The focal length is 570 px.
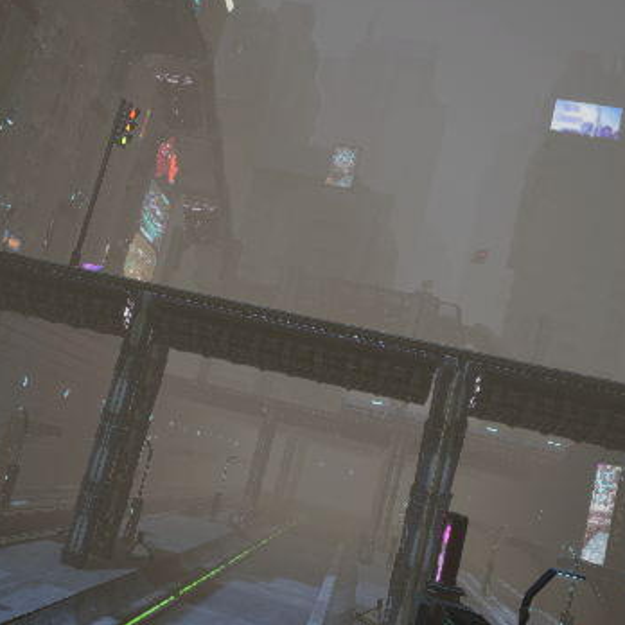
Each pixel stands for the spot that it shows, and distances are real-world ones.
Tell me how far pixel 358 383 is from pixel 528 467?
3791 centimetres

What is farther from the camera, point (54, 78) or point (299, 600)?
point (54, 78)

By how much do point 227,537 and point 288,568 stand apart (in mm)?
5146

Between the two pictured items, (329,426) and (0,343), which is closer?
(0,343)

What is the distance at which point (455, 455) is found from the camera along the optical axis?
22245 millimetres

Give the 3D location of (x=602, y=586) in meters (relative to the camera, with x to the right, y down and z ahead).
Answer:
(16.53, 15.73, 31.22)

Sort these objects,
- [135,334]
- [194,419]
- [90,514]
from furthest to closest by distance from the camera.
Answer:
1. [194,419]
2. [135,334]
3. [90,514]

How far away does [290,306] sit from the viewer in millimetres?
72173

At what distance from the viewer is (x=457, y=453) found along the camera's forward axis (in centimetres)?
2227

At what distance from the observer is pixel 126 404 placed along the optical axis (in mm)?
23994

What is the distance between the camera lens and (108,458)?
23374 millimetres

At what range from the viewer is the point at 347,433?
5693cm

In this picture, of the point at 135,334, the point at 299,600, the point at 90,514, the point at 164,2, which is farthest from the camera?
the point at 164,2

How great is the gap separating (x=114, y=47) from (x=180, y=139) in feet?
38.1

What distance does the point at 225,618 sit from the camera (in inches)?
941

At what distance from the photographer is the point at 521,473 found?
179 ft

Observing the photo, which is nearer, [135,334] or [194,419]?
[135,334]

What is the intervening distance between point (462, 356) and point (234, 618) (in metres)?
15.4

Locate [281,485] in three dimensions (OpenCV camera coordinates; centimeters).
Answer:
(-432, 2388, 7531)

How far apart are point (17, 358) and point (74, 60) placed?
33.0 m

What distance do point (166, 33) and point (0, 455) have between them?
36.5 metres

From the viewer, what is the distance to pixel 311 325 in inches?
958

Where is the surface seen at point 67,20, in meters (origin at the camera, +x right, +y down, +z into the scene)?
(-22.10, -25.54, 55.46)
